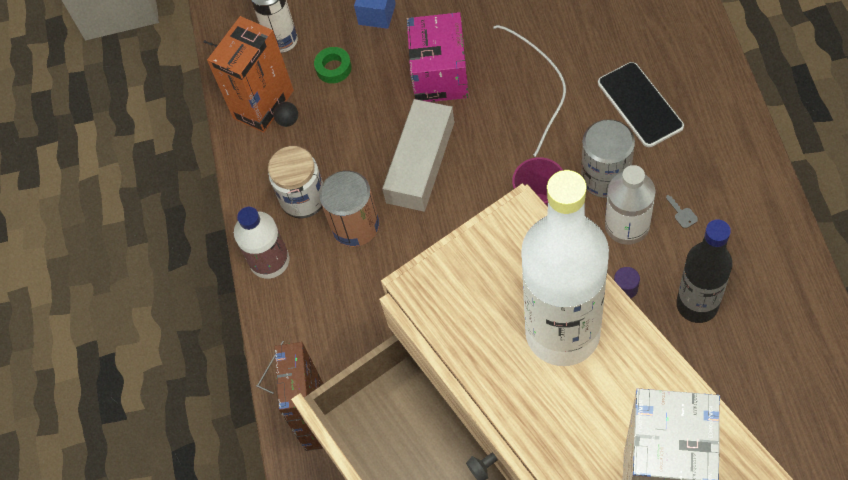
(1) Roughly how far is the jar at x=296, y=181 from the box at x=437, y=57 in the actual scene?
Solution: My estimate is 1.0 feet.
(2) In this picture, how far from the camera is the jar at x=296, y=181?
Solution: Maybe 5.6 feet.
(3) Measure how far the spot at x=282, y=81 and the ball at x=285, y=114 are from each other.
Solution: Estimated: 0.2 feet.
(4) How far is the spot at x=30, y=18 located from the spot at x=661, y=122?
Solution: roughly 6.7 feet
(5) Need depth of the box at x=437, y=57 from the camera.
Solution: I'd estimate 5.9 feet.
(6) Please compare the spot at x=700, y=294 and the ball at x=285, y=114 and say which is nearer to the camera.
Solution: The nearer one is the spot at x=700, y=294.
(7) Is the spot at x=30, y=18 more in the foreground than the spot at x=522, y=165? True or false?
Solution: False
